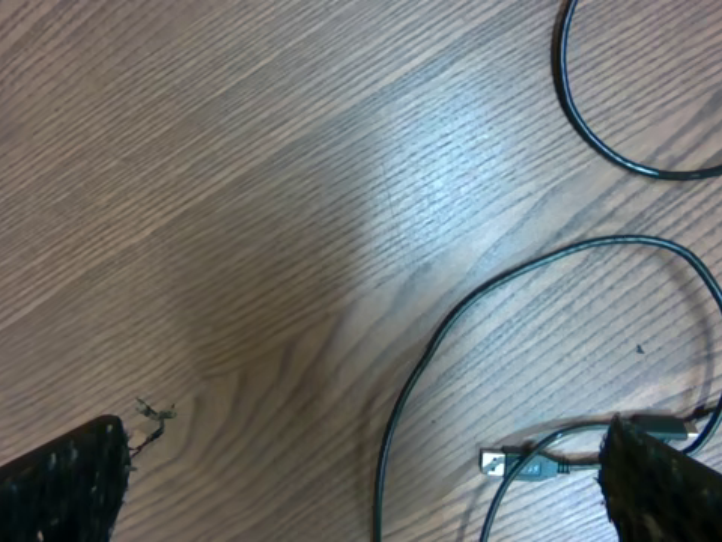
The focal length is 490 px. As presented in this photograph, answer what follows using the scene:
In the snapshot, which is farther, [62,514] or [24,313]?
[24,313]

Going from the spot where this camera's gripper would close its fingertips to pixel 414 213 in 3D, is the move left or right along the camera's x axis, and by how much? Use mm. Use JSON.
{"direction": "right", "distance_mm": 27}

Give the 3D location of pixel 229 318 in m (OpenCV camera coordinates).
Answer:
(-0.072, 0.026, 0.271)

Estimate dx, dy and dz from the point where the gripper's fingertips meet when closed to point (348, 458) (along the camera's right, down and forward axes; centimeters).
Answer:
(-0.8, 7.1, 17.8)

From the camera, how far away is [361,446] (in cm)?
27.3

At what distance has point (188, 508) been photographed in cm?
28.1

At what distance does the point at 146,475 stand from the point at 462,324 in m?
0.199

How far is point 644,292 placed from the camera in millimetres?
258

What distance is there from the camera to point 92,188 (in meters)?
0.269

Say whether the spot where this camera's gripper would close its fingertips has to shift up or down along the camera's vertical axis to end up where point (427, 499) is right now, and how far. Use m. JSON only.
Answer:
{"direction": "down", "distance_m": 0.094}

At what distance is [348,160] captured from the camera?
261 millimetres

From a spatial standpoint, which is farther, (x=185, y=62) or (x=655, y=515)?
(x=185, y=62)

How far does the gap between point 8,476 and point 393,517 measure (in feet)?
0.801

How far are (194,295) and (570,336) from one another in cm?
20.6

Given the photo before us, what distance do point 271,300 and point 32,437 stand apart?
0.162m

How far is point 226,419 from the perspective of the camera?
275 mm

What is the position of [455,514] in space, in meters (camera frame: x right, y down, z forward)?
(0.053, 0.137, 0.273)

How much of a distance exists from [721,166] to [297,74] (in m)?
0.228

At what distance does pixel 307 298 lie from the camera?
0.268 m

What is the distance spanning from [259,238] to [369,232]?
6.0cm

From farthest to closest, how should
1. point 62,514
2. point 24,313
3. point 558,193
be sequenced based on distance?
point 24,313
point 558,193
point 62,514

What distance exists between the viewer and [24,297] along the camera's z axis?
0.276 metres

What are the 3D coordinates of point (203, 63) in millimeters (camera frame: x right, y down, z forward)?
(-83, -110, 261)

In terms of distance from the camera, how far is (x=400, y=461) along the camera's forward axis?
27.2 centimetres

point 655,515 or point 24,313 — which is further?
point 24,313

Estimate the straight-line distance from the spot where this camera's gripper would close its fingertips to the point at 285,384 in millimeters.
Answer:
184

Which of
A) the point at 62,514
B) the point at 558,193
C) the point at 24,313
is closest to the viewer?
the point at 62,514
